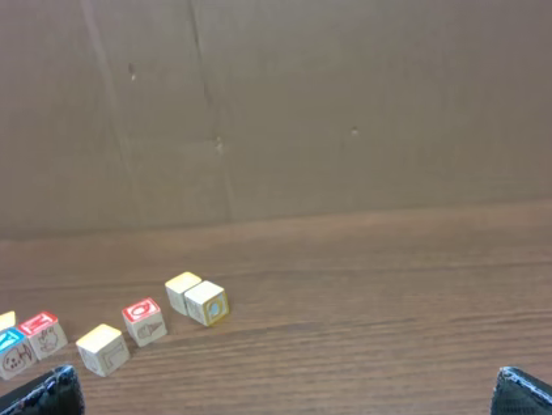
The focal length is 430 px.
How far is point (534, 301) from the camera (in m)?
0.39
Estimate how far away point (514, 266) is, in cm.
44.8
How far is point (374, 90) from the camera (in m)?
0.55
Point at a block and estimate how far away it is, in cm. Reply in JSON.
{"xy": [102, 348], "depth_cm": 36.8}
